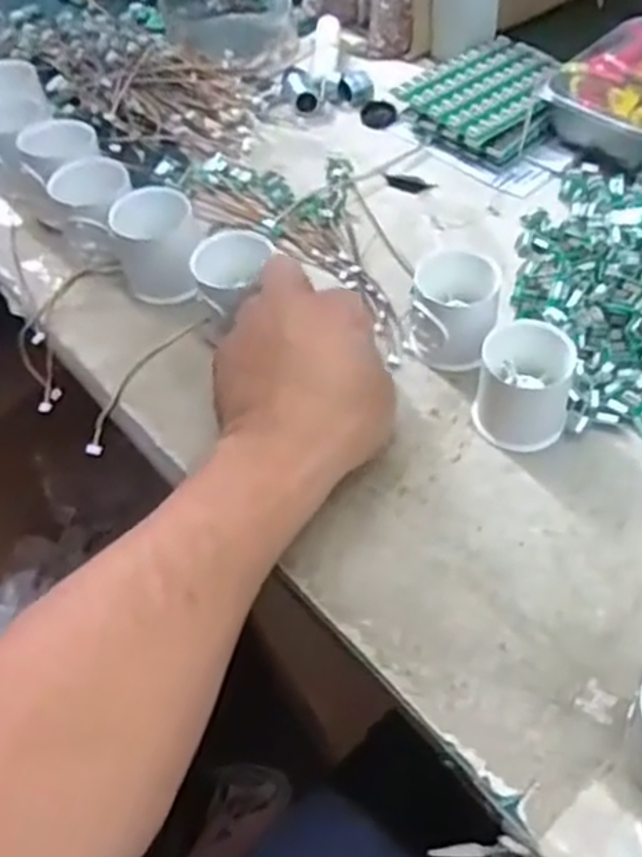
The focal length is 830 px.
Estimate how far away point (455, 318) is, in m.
0.475
